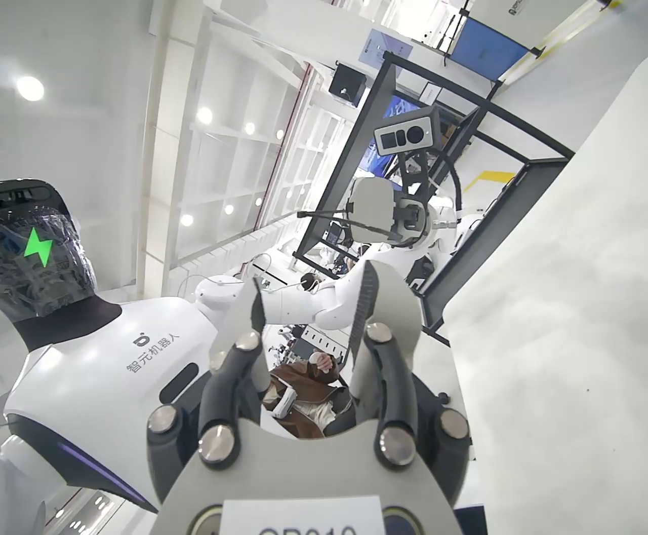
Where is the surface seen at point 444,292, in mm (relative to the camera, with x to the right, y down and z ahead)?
(542, 108, 1011)

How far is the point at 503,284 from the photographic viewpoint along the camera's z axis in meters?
0.416

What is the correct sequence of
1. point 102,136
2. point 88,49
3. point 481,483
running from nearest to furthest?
point 481,483, point 88,49, point 102,136

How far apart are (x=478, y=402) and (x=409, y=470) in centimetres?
36.6

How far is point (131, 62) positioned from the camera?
2409 millimetres

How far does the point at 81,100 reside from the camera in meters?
2.212

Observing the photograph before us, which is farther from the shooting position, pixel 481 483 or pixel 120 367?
pixel 120 367

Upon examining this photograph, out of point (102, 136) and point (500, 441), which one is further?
point (102, 136)

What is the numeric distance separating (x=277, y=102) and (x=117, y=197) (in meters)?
2.965

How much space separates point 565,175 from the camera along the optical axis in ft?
1.341

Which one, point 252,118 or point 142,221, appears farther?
point 252,118

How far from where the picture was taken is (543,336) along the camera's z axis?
0.958 ft

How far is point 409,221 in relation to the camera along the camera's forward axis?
0.265 meters

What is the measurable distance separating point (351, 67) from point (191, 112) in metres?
1.911

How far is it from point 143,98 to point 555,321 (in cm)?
390.9

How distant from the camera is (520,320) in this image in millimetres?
340

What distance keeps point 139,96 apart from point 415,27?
151.98 inches

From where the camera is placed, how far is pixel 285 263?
509.5cm

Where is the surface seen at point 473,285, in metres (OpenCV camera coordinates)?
(0.327, 0.039, 0.495)

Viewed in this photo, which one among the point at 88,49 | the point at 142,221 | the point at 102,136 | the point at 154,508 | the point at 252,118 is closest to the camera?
the point at 154,508

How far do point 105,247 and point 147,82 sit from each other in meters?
2.095

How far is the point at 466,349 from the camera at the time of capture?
1.321 feet

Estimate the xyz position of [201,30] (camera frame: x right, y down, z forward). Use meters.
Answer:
(-1.173, -2.455, 2.319)
